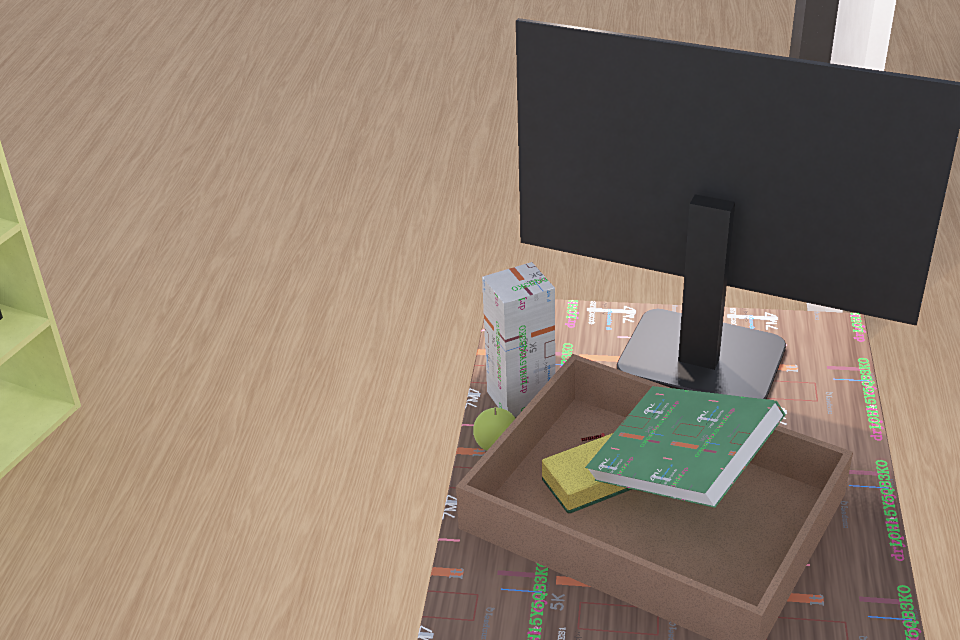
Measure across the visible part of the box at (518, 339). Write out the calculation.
Real span ≈ 9.6 cm
Endpoints: (485, 341), (554, 338)
Span in pixels = √((554 - 485)² + (341 - 338)²) = 69 px
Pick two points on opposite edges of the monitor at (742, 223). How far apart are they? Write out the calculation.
Real span ≈ 56.5 cm
Endpoints: (519, 192), (932, 251)
Span in pixels = √((932 - 519)² + (251 - 192)²) = 417 px
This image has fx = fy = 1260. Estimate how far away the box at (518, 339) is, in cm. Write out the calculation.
Distance = focal length × real span / span in pixels = 1260 × 9.6 / 69 = 175.3 cm
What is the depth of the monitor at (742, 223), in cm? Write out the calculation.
Distance = focal length × real span / span in pixels = 1260 × 56.5 / 417 = 170.7 cm
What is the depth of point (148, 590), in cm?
268.0
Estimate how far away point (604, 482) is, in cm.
158.8
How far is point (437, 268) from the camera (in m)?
3.589
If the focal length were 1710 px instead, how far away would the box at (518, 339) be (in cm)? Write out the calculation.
Distance = focal length × real span / span in pixels = 1710 × 9.6 / 69 = 237.9 cm
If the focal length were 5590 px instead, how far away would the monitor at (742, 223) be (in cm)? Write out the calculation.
Distance = focal length × real span / span in pixels = 5590 × 56.5 / 417 = 757.4 cm
